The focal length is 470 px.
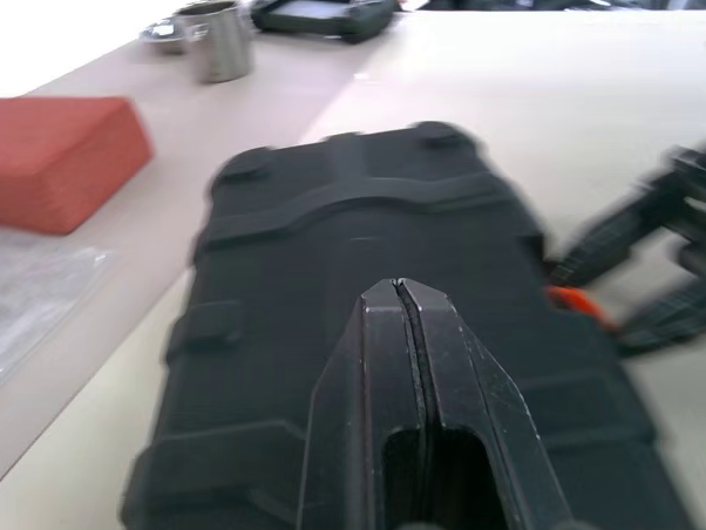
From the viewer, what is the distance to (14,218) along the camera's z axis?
1.047 ft

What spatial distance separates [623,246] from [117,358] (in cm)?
23.8

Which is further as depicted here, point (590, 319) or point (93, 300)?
point (93, 300)

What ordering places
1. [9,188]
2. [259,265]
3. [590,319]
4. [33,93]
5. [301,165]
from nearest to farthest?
[590,319], [259,265], [301,165], [9,188], [33,93]

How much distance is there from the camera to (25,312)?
250mm

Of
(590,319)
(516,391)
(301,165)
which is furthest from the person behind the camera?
(301,165)

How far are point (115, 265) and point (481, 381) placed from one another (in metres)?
0.265

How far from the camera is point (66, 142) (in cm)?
31.1

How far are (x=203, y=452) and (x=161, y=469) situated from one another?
11 mm

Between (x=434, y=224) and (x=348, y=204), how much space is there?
0.040m

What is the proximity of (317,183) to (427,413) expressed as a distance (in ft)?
0.572

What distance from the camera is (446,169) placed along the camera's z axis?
0.717 ft

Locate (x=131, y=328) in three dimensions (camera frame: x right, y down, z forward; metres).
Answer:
(-0.112, 0.033, 0.233)

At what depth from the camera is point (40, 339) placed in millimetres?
233

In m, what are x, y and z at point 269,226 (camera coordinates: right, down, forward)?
(-0.037, -0.017, 0.202)

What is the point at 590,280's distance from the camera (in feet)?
0.664

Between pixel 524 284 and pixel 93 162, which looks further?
pixel 93 162

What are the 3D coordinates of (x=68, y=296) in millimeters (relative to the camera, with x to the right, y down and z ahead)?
(-160, 18, 259)

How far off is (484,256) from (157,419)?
0.127 m

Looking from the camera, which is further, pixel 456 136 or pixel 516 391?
pixel 456 136

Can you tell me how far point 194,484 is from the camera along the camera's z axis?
0.397 ft

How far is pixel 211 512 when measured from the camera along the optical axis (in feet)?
0.377

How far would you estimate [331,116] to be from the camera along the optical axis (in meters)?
0.391
